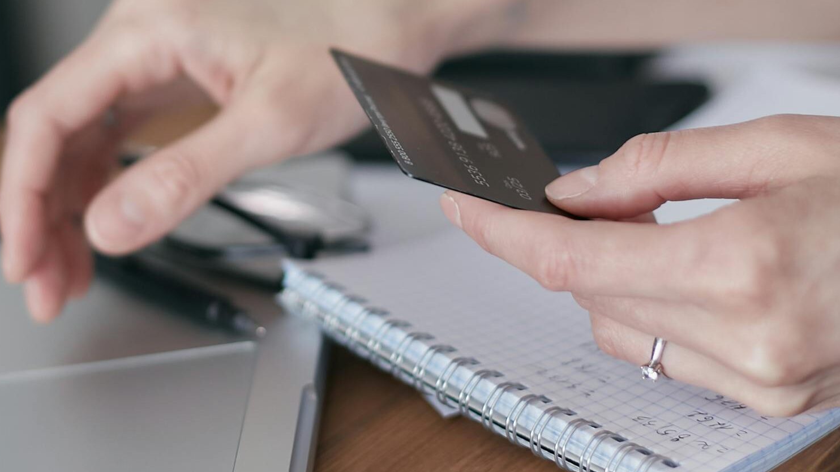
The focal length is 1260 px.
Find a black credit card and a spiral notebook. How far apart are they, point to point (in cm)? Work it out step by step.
Black credit card: at (452, 134), depth ≈ 36.6 cm
Spiral notebook: at (543, 372), depth ≈ 36.5 cm
Difference across the image ≈ 7.4 cm
Depth difference = 36.6 - 36.5 = 0.1 cm
Total distance = √(difference across the image² + depth difference²) = √(7.4² + 0.1²) = 7.4 cm
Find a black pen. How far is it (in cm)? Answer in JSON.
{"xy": [138, 277], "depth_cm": 46.5}
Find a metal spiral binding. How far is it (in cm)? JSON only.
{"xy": [465, 396], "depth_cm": 36.1}
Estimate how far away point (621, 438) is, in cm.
33.4
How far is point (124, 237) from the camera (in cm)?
43.3
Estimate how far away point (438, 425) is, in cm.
38.6
